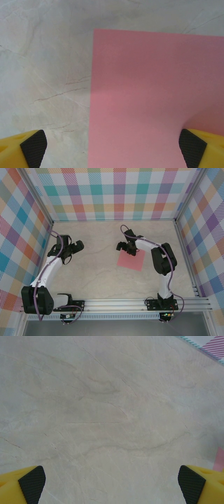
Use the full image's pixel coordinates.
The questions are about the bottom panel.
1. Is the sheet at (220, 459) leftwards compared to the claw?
No
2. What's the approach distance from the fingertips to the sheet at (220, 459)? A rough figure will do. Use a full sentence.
Looking down the gripper's axis, the fingertips are behind the sheet at (220, 459) by 0.20 meters.
